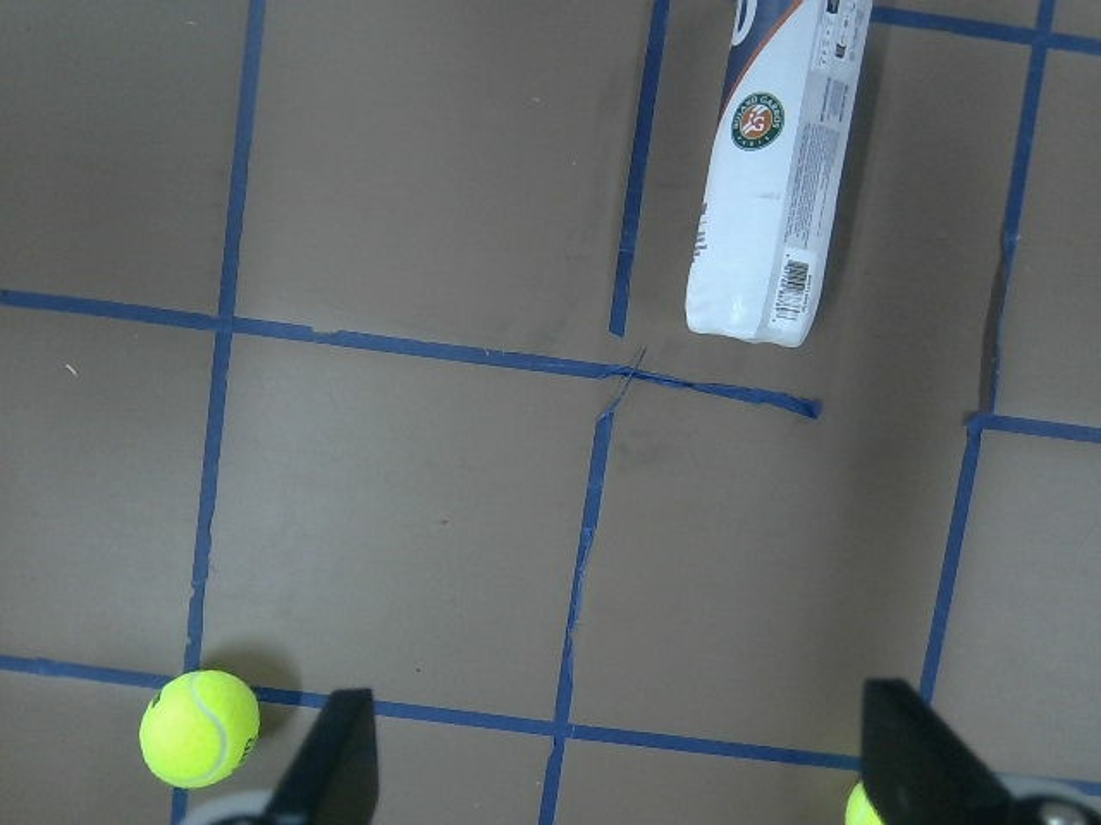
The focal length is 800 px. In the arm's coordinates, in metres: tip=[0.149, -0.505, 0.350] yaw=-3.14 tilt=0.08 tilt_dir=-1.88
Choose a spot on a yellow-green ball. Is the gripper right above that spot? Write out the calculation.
Yellow-green ball: pixel (200, 726)
Where the gripper would land: (565, 488)
Offset right in the image ~ -0.217 m
Offset up in the image ~ -0.129 m
Image right, in the arm's axes = (cos(yaw), sin(yaw)) = (cos(-3.14), sin(-3.14)) = (-1.000, -0.002)
Image up, in the arm's axes = (-sin(yaw), cos(yaw)) = (0.002, -1.000)
Move = offset right * image right + offset up * image up = -0.217 * (-1.000, -0.002) + (-0.129) * (0.002, -1.000) = (0.217, 0.129) m
Target = tip + move = (0.149, -0.505) + (0.217, 0.129) = (0.366, -0.376) m
Distance to move = sqrt(0.217**2 + 0.129**2) = 0.252 m
Lined up (within 0.02 m)? 0.252 >= 0.02, so no
